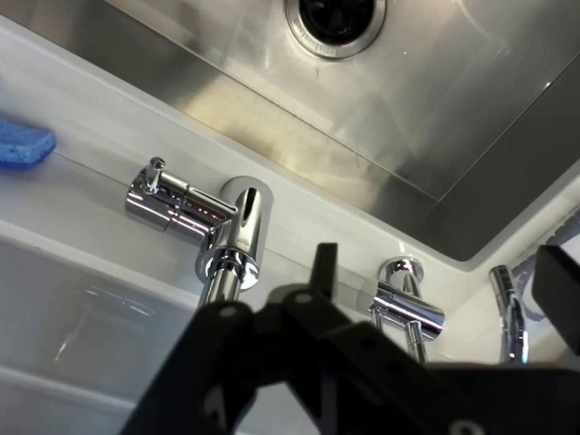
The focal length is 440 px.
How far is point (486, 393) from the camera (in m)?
0.09
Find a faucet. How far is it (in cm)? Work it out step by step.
Location: (222, 222)
Endpoints: (144, 224), (264, 249)
Size in the image = sqrt((264 - 144)^2 + (249 - 224)^2) = 123 px
True size ≈ 10.3 cm
Distance from the camera = focal length * true size / size in the image = 440 * 10.3 / 123 = 36.8 cm
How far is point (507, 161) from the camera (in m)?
0.59
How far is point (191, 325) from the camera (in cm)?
10.6
